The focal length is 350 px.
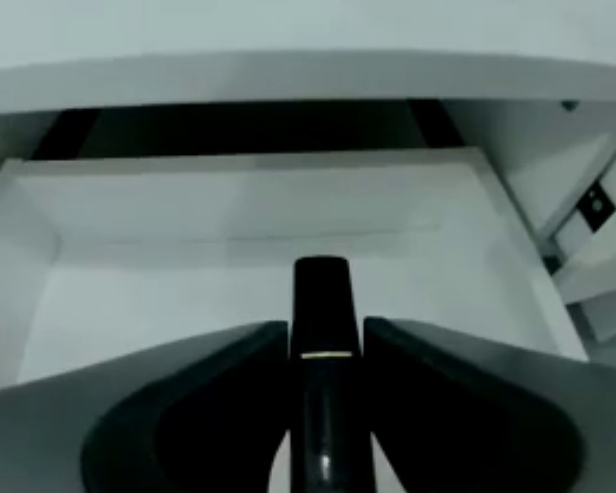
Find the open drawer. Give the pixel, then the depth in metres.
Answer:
(166,258), 0.272 metres

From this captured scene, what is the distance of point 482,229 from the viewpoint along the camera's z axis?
0.717 ft

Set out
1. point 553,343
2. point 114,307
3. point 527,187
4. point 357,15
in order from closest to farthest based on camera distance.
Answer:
point 357,15, point 553,343, point 527,187, point 114,307

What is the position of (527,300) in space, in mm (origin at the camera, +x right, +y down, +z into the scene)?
(118, 34, 179)

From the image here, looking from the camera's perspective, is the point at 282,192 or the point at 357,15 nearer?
the point at 357,15

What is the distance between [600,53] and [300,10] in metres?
0.105

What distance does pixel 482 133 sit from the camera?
0.245 m

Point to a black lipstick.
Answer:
(324, 416)

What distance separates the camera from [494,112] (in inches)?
8.86

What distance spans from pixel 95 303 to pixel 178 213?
0.093 metres

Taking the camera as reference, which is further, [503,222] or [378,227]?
[378,227]

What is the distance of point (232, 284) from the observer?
263mm

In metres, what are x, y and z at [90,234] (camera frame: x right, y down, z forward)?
(-0.174, -0.003, 0.267)

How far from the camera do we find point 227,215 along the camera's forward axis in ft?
0.832

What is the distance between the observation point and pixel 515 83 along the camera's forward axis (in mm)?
88

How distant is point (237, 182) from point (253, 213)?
35mm

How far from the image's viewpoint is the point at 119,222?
25.5 centimetres

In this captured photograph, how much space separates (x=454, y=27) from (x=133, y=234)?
10.34 inches

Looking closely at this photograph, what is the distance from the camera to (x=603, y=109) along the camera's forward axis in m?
0.134
